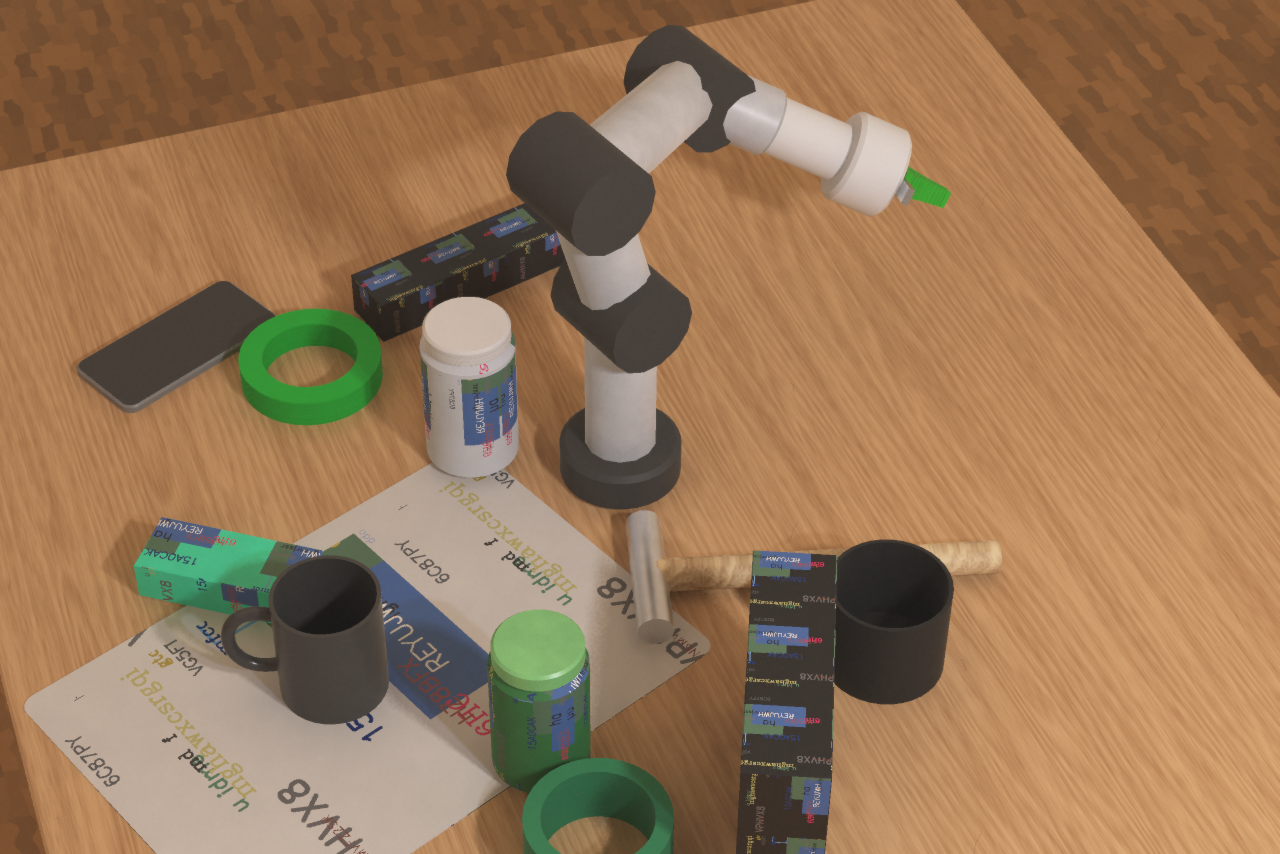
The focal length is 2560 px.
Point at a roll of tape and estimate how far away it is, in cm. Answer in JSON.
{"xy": [315, 398], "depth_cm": 200.6}
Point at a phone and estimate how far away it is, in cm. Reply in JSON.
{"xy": [174, 347], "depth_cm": 207.2}
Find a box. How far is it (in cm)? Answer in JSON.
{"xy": [212, 566], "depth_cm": 186.0}
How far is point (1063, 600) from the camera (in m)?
1.889
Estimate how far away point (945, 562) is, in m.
1.886
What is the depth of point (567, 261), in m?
1.809
